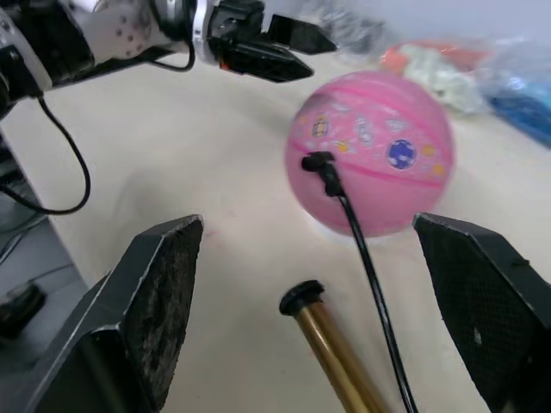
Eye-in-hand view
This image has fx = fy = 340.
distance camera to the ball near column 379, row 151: 274mm
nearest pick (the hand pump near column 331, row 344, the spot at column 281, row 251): the hand pump near column 331, row 344
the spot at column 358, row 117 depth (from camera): 281mm
